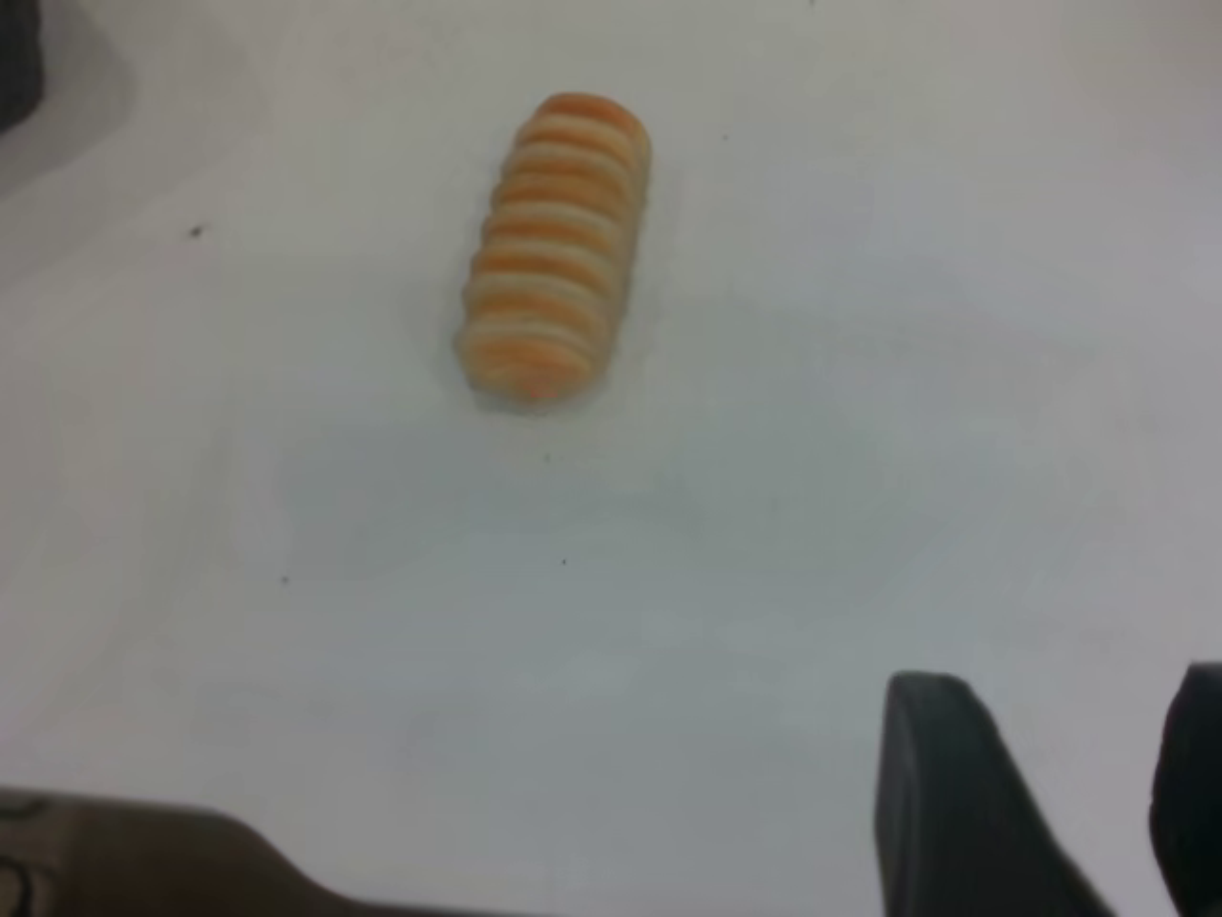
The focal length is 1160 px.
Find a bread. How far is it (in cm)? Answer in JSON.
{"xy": [545, 297], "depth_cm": 44.7}
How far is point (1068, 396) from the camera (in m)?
0.478
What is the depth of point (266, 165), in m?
0.525
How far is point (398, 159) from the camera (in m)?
0.528
